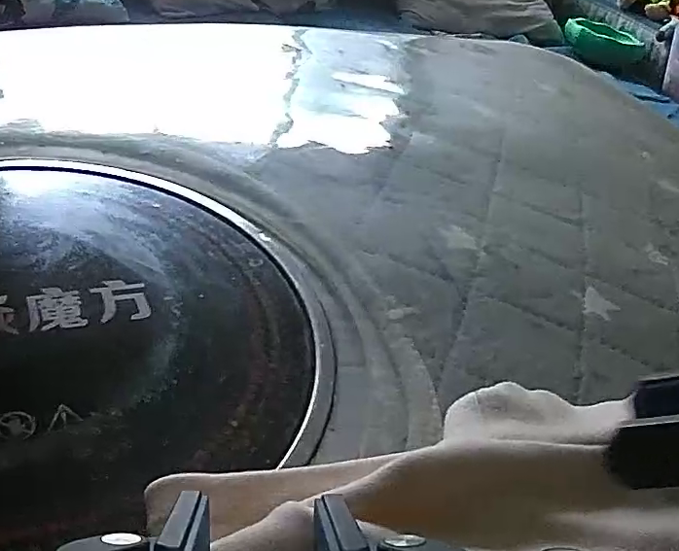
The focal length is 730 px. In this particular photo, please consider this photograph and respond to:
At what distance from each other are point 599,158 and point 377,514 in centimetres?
39.4

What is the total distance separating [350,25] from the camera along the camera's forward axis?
6.350 feet

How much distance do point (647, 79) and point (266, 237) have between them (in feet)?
7.136

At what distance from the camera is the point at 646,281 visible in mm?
356

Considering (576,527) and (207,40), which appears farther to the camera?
(207,40)

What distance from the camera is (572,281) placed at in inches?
13.18

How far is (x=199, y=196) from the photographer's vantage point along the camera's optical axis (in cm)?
32.6

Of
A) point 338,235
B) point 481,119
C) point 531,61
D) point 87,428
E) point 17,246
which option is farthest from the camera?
point 531,61

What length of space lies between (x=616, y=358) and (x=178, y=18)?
5.553 feet

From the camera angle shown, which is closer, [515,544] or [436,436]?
[515,544]

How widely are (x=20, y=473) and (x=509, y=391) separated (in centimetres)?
15.3

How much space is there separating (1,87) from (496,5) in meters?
2.074

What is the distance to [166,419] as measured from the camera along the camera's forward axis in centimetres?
21.4

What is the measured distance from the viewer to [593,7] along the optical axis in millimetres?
2336

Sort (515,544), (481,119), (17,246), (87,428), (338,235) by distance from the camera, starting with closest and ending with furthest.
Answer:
(515,544) → (87,428) → (17,246) → (338,235) → (481,119)

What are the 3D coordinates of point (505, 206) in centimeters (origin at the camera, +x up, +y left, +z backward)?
(3.8, -9.0, -38.5)

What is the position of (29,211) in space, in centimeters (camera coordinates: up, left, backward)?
(3.0, 13.3, -29.2)

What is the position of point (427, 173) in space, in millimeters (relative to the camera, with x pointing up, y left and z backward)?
(57, -49, -399)

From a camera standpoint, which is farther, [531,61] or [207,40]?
[531,61]

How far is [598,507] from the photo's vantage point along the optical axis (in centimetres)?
19.2

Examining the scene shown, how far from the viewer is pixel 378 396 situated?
0.240m

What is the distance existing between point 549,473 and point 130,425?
124 millimetres

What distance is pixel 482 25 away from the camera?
213.8 cm
